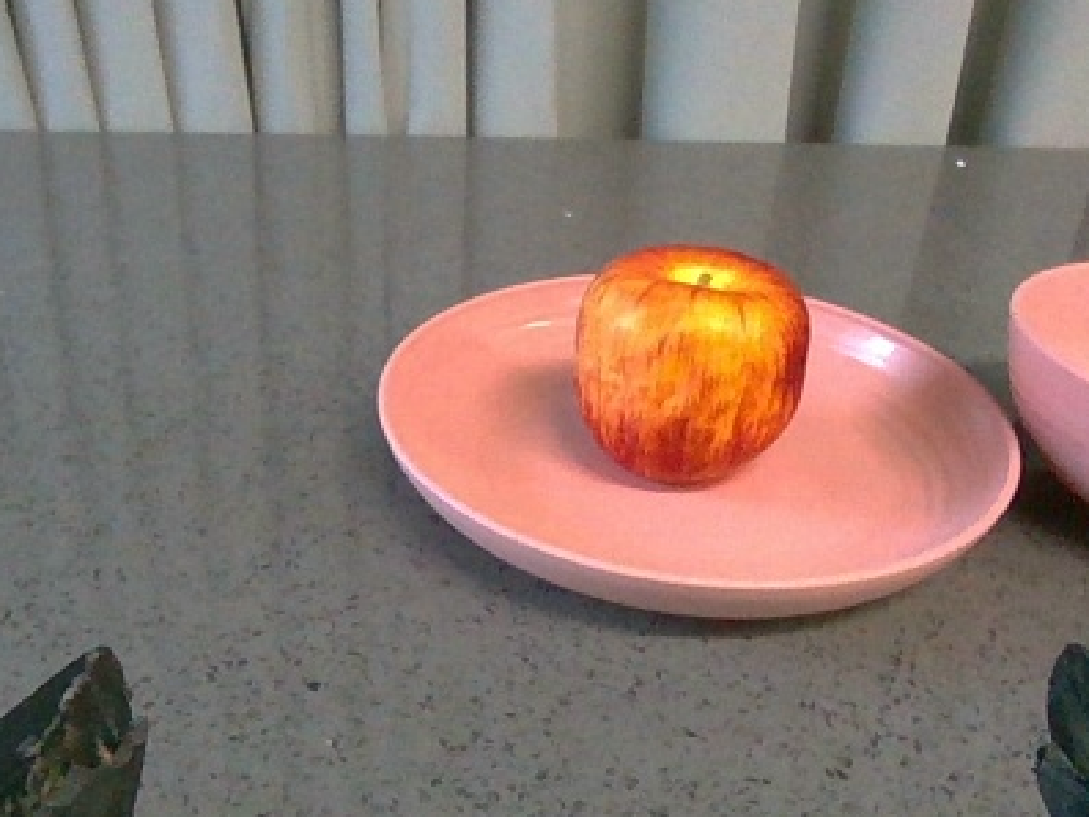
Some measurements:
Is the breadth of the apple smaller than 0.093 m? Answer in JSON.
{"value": true}
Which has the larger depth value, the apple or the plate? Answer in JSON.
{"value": "plate"}
